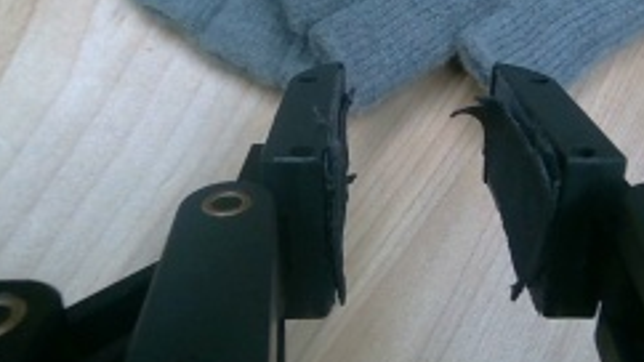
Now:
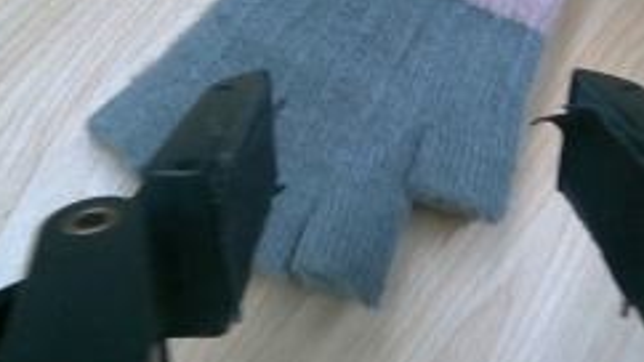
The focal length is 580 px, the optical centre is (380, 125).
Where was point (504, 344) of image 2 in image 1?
hidden
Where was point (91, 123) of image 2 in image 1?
out of view
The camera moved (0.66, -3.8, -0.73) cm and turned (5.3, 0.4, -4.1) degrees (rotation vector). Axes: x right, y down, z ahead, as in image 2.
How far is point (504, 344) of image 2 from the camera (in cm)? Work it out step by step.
Match in image 1: hidden, so can't triangulate
Depth by eye ≈ 16.8 cm
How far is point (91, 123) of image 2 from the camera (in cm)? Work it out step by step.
Match in image 1: out of view, so can't triangulate
Depth by eye ≈ 17.4 cm
